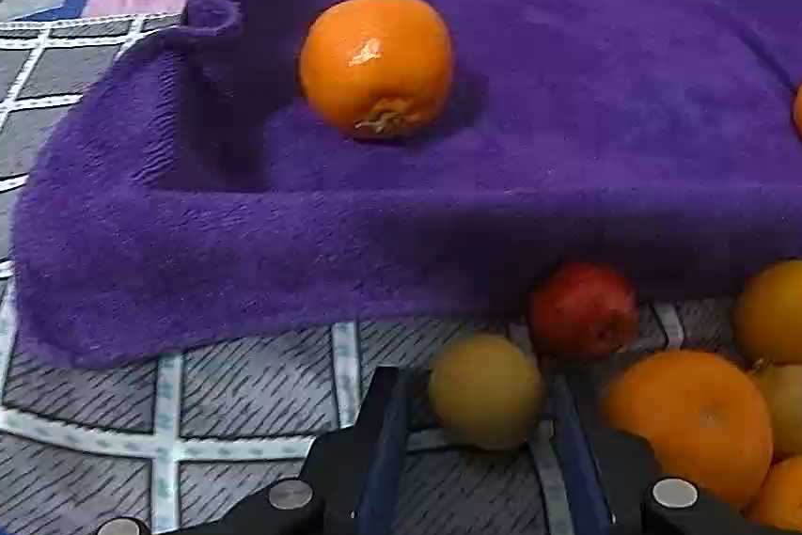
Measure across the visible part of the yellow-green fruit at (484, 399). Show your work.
True size: about 2.4 cm
Edges: (479, 448), (492, 334)
Size in pixels = sqrt((492 - 479)^2 + (448 - 334)^2) = 115 px
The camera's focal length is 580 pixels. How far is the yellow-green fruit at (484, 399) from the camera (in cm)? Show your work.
Distance = focal length * true size / size in pixels = 580 * 2.4 / 115 = 12.1 cm
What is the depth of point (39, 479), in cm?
8.5
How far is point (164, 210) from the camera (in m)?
0.100
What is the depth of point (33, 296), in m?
0.098
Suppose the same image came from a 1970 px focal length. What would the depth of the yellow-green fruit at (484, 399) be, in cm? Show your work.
Distance = focal length * true size / size in pixels = 1970 * 2.4 / 115 = 41.1 cm
